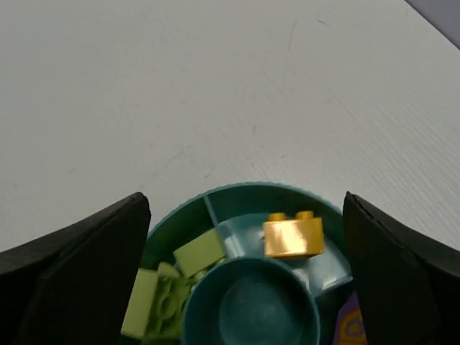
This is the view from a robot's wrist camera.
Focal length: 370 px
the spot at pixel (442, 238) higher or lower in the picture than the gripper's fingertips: lower
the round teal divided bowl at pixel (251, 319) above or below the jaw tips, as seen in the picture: below
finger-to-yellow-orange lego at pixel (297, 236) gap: 5.8 cm
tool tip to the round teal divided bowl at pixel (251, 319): 7.2 cm
